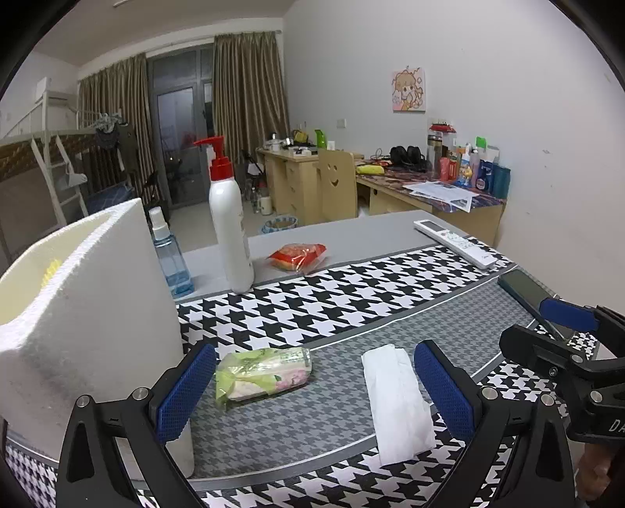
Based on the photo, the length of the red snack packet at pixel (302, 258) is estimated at 3.2 inches.
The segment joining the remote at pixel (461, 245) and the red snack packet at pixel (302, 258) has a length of 11.0 inches.
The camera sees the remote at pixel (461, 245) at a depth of 14.5 inches.
